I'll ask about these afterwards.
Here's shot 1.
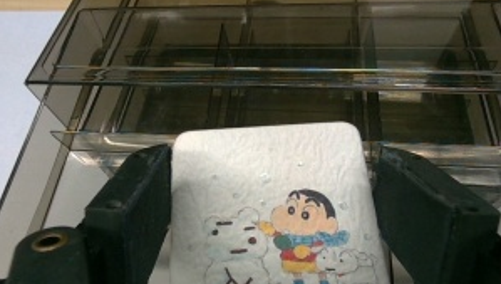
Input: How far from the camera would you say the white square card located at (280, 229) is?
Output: Depth: 8.4 centimetres.
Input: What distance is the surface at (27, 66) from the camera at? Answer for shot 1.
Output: Its depth is about 31.3 centimetres.
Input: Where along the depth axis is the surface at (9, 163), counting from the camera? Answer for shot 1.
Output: Its depth is about 25.9 centimetres.
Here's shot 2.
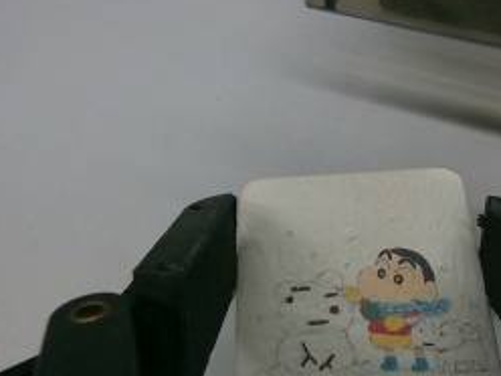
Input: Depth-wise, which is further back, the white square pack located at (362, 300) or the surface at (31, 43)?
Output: The surface at (31, 43) is more distant.
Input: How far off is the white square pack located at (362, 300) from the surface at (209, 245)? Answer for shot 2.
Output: My estimate is 3.1 centimetres.
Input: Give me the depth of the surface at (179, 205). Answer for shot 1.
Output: It's 8.9 centimetres away.
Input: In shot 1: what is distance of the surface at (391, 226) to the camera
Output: Around 8.4 centimetres.
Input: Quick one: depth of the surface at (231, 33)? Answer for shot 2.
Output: Estimated at 21.3 centimetres.
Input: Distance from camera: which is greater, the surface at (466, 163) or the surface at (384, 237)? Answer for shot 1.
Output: The surface at (466, 163), it's more distant.
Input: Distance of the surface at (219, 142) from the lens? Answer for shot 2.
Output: 18.2 centimetres from the camera.
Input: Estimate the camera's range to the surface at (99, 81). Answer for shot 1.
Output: Approximately 15.2 centimetres.
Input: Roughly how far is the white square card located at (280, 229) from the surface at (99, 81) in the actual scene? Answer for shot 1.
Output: Around 10.8 centimetres.
